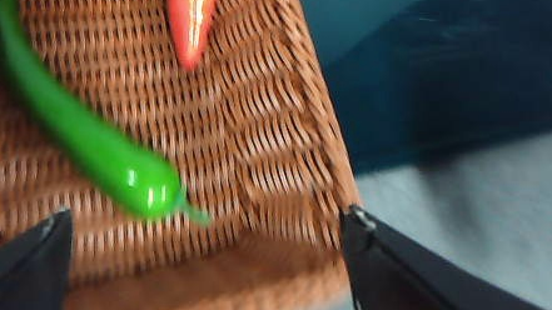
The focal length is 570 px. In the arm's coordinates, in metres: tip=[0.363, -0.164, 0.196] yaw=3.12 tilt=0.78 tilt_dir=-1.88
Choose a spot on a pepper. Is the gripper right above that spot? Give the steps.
Pepper: at (76, 125)
Spot straight below the gripper: (120, 285)
Gap right in the picture ≈ -0.028 m
Gap up in the picture ≈ 0.071 m
Picture right, in the arm's axes = (cos(yaw), sin(yaw)) = (cos(3.12), sin(3.12)) = (-1.000, 0.022)
Picture up, in the arm's axes = (-sin(yaw), cos(yaw)) = (-0.022, -1.000)
Move = gap right × picture right + gap up × picture up = -0.028 × (-1.000, 0.022) + 0.071 × (-0.022, -1.000) = (0.026, -0.072) m
Goal = tip + move = (0.363, -0.164) + (0.026, -0.072) = (0.389, -0.236) m
Distance to move = √(0.026² + (-0.072)²) = 0.077 m
Lined up (within 0.02 m)? 0.077 ≥ 0.02, so no
